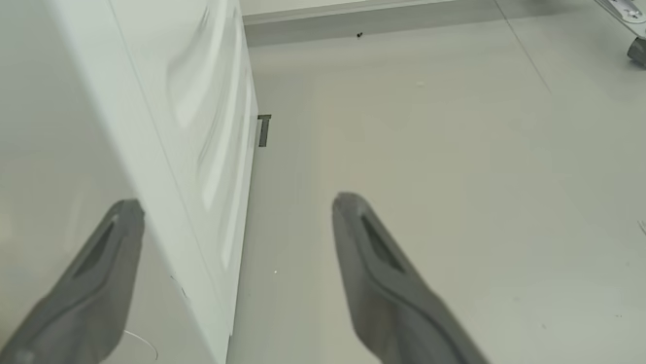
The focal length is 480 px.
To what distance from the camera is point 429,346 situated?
3.02 inches

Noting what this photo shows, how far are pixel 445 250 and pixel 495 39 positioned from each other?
1.565 ft

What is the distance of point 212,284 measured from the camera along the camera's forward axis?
17.53 inches

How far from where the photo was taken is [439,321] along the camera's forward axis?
0.267ft

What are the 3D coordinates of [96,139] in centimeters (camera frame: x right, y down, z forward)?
(-12.5, -2.3, 24.8)

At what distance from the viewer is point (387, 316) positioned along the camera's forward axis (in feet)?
0.278

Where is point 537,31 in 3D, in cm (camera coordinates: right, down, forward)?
(38.0, -27.0, 90.9)

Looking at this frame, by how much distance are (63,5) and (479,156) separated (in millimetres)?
608

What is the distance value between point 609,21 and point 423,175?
0.516 m

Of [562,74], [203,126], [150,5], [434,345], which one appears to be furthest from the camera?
[562,74]

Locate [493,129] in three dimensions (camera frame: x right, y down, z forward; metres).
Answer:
(0.245, -0.077, 0.741)

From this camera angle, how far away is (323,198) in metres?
0.664

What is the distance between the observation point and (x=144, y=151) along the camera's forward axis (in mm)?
293

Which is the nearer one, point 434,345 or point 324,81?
point 434,345

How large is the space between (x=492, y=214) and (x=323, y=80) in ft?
1.226

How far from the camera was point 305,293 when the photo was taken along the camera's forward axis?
56.6 cm

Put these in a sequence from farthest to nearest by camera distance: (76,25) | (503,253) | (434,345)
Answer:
1. (503,253)
2. (76,25)
3. (434,345)

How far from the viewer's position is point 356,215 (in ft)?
0.341

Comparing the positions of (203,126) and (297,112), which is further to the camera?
(297,112)

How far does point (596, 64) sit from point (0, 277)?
2.897 ft

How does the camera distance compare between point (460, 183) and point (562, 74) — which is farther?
point (562, 74)

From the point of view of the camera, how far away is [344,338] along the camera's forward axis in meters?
0.527

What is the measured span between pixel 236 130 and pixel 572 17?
2.299ft
